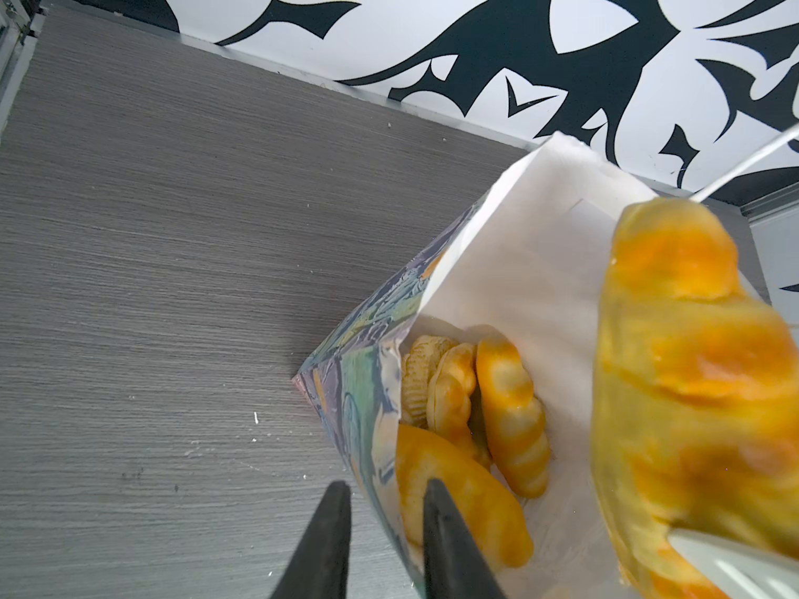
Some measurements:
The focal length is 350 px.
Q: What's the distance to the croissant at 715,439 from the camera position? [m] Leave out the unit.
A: 0.099
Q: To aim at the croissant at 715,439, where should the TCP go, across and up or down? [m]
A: right by 0.096 and up by 0.012
